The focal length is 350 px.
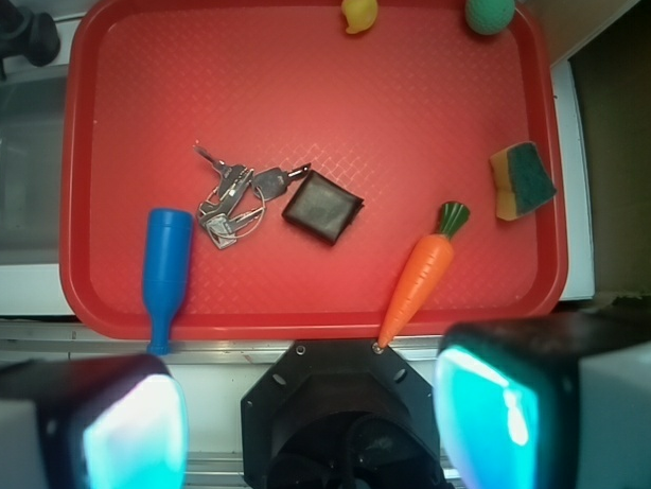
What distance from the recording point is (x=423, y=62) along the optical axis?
11.93 inches

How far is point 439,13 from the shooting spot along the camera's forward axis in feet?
1.008

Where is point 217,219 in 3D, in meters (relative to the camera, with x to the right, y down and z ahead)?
(-0.087, -0.021, 0.279)

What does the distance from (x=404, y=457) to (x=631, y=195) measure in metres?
0.271

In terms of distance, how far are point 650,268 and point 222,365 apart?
345mm

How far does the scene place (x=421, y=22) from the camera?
1.003 feet

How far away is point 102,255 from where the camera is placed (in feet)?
0.905

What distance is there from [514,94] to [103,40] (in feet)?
1.207

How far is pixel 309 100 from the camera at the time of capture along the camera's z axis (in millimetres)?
294

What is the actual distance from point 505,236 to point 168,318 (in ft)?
0.920

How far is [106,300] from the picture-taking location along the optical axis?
0.273 metres

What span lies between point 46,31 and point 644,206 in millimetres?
517

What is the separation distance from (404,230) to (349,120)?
0.103 meters

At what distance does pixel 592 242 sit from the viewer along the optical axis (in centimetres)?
30.4

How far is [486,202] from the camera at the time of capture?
0.297 meters

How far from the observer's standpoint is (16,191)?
277mm

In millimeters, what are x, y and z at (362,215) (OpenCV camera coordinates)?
(30, -24, 290)

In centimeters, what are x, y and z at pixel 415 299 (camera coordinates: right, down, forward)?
(6.8, 4.2, 26.8)
